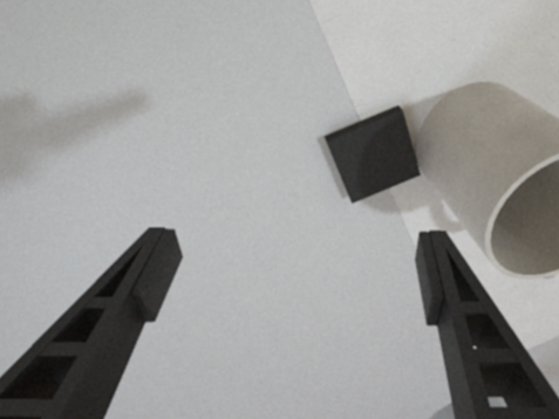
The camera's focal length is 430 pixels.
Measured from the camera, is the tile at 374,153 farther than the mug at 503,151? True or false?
True.
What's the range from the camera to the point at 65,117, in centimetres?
24.6 centimetres.
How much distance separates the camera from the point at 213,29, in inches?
8.9 inches.
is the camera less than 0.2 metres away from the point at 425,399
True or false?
False.
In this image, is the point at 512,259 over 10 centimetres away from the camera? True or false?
True.
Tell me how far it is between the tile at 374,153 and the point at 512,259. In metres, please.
0.102 metres.
